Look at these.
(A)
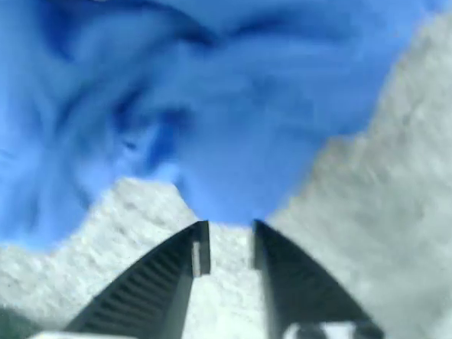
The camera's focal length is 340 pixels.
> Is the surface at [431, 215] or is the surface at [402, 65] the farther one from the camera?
The surface at [431, 215]
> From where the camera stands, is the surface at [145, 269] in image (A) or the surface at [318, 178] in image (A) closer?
The surface at [145, 269] in image (A)
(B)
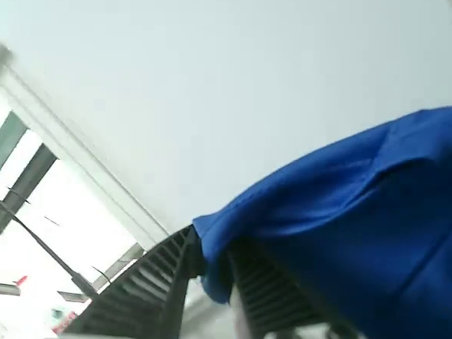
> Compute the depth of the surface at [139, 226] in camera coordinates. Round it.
Approximately 62 cm
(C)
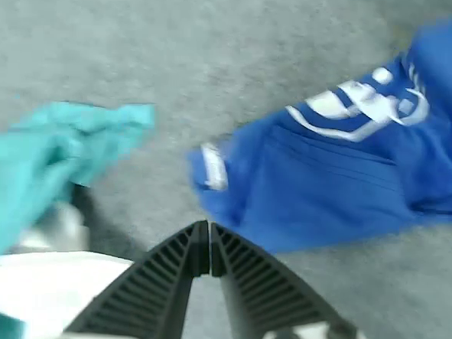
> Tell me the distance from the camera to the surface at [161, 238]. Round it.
Approximately 31 cm
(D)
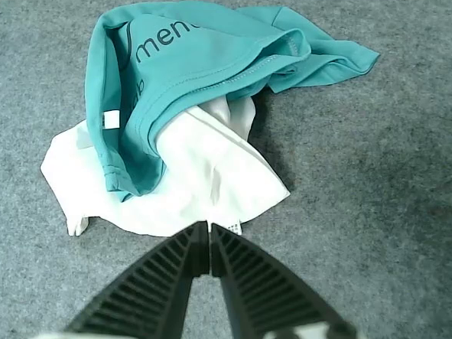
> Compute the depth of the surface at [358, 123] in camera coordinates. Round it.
Approximately 30 cm
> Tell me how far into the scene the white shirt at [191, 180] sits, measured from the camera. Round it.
Approximately 26 cm
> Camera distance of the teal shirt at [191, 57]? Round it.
Approximately 26 cm
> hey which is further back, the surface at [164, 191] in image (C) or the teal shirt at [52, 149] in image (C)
The surface at [164, 191] in image (C)
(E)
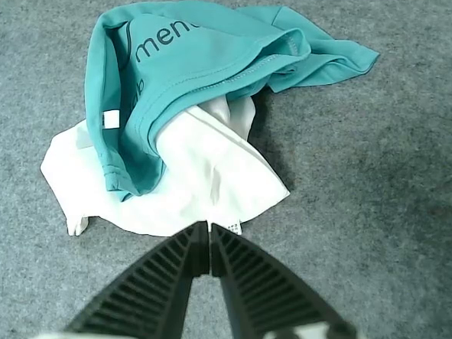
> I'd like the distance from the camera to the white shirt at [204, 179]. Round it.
Approximately 26 cm
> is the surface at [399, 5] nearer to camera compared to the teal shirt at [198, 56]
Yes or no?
No
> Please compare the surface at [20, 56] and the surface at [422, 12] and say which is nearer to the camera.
The surface at [422, 12]
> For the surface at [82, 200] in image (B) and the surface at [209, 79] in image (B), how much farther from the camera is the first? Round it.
Approximately 46 cm
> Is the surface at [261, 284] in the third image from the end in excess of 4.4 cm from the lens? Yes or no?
Yes
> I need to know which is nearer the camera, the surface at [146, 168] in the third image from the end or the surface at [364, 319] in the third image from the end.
The surface at [364, 319] in the third image from the end
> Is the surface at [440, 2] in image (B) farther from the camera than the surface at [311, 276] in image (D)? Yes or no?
Yes
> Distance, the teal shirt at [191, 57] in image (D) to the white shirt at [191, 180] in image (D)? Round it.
Approximately 9 cm
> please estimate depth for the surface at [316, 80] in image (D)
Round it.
Approximately 31 cm
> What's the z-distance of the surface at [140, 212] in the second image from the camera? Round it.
Approximately 61 cm
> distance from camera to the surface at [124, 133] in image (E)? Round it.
Approximately 28 cm
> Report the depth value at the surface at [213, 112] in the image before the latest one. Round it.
Approximately 25 cm
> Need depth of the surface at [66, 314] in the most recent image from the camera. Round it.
Approximately 32 cm
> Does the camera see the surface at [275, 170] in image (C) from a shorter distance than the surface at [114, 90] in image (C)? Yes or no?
Yes
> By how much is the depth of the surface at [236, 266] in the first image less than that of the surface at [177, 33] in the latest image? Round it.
8 cm
